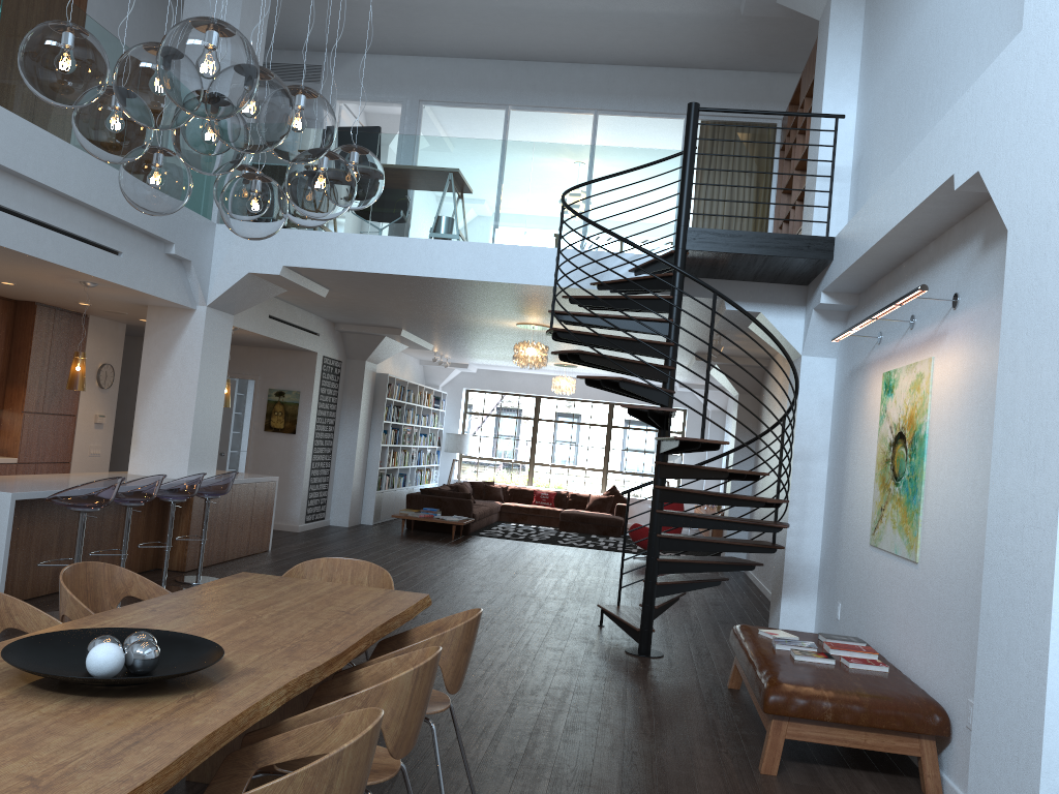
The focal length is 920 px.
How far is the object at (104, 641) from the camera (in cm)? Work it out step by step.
Endpoints: (87, 646), (121, 644)
Physical size ~ 9.9 cm
Apparent size = sqrt((121 - 87)**2 + (646 - 644)**2) = 34 px
Distance from the camera = focal length * physical size / apparent size = 920 * 9.9 / 34 = 267.9 cm
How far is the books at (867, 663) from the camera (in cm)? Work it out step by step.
Endpoints: (840, 663), (888, 666)
Physical size ~ 27.1 cm
Apparent size = sqrt((888 - 840)**2 + (666 - 663)**2) = 48 px
Distance from the camera = focal length * physical size / apparent size = 920 * 27.1 / 48 = 519.4 cm
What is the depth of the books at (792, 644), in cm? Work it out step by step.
Endpoints: (773, 644), (817, 646)
Physical size ~ 27.1 cm
Apparent size = sqrt((817 - 773)**2 + (646 - 644)**2) = 44 px
Distance from the camera = focal length * physical size / apparent size = 920 * 27.1 / 44 = 566.6 cm
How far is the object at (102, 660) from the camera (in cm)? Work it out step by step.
Endpoints: (85, 660), (124, 660)
Physical size ~ 10.9 cm
Apparent size = 124 - 85 = 39 px
Distance from the camera = focal length * physical size / apparent size = 920 * 10.9 / 39 = 257.1 cm
